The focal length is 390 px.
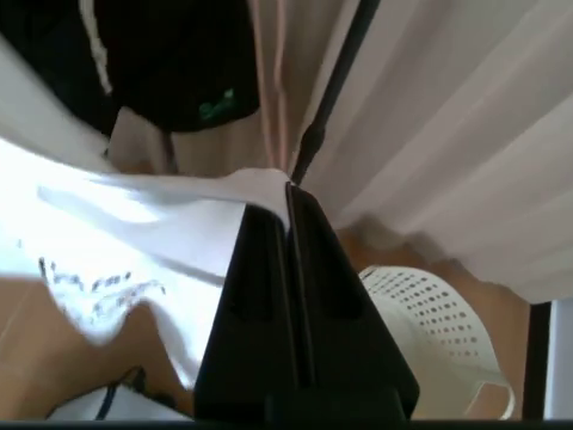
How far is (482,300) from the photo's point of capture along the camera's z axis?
146.5 cm

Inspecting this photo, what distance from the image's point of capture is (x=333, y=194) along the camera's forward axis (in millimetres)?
1232

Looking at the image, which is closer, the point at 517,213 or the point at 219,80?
the point at 219,80

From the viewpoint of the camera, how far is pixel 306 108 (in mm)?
864

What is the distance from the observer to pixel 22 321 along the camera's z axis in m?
1.152

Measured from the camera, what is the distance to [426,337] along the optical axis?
1287 millimetres

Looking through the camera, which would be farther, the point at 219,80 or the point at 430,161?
the point at 430,161

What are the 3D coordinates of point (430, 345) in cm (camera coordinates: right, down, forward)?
(45.2, 41.4, 127.3)

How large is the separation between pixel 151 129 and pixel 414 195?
76.1 centimetres

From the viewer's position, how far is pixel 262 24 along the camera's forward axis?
0.741 meters

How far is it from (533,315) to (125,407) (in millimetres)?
1378

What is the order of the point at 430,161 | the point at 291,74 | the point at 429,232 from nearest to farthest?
1. the point at 291,74
2. the point at 430,161
3. the point at 429,232

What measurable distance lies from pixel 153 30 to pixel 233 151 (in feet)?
1.756

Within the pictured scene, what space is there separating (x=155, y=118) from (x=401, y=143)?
0.521 meters

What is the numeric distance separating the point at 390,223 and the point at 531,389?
72.9 cm

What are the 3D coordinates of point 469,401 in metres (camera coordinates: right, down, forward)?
(0.464, 0.476, 1.029)

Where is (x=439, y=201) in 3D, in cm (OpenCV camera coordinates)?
(38.2, -3.4, 101.3)

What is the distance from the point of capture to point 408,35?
70.2 centimetres

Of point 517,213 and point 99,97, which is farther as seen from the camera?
point 517,213

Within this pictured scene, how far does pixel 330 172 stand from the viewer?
1192 mm

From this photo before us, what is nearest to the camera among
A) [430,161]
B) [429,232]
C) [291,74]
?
[291,74]

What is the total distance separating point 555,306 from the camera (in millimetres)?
1382

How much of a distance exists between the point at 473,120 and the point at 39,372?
133.6 cm
